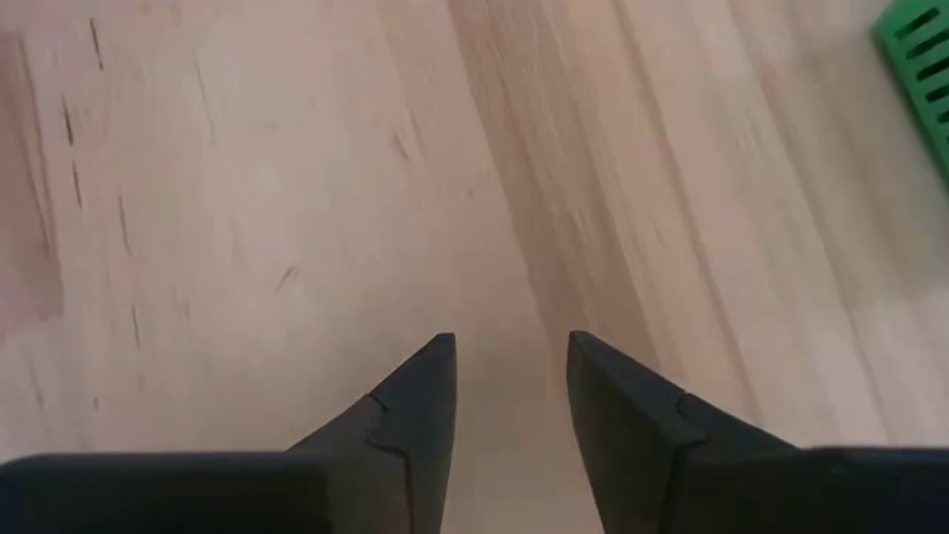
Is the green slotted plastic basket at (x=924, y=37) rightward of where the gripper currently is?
yes
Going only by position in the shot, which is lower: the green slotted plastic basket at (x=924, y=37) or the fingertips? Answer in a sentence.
The fingertips are lower in the shot.
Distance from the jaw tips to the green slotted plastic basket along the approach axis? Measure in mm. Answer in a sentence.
Projected onto the approach axis, the distance from the fingertips to the green slotted plastic basket comes to 54 mm.
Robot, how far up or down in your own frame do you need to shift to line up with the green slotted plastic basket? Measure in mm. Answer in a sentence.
To line the gripper up with the green slotted plastic basket in its own frame, it must move 69 mm up.
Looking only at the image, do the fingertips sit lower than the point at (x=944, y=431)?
No.
